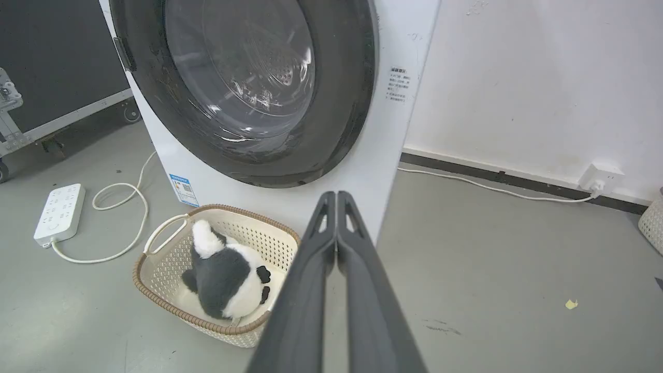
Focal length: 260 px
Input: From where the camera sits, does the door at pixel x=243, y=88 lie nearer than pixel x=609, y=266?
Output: Yes
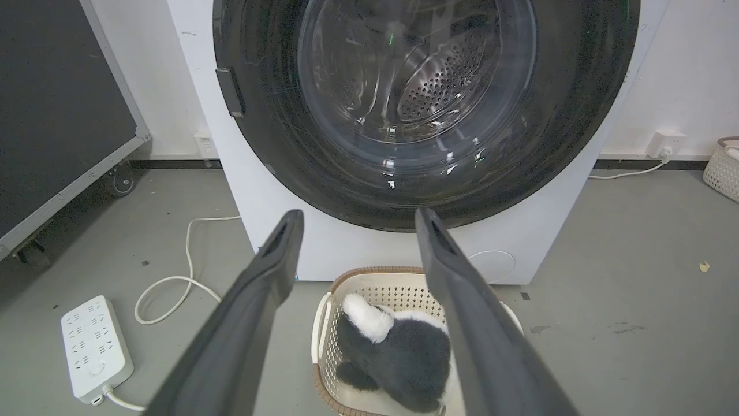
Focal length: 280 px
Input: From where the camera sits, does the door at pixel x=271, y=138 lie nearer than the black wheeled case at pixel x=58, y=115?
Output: Yes
